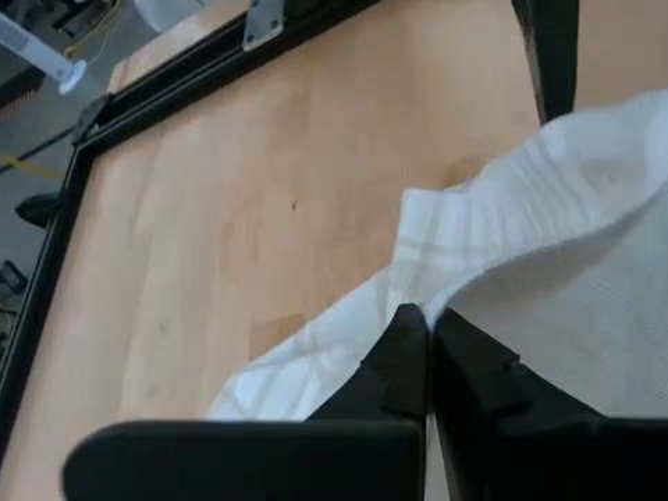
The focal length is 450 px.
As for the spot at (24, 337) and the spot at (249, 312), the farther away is the spot at (24, 337).
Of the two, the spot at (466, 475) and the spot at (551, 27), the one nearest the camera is the spot at (466, 475).
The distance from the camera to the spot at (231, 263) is 385 millimeters.
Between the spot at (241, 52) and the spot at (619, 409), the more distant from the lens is the spot at (241, 52).
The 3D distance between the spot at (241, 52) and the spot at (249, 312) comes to 290 millimeters.
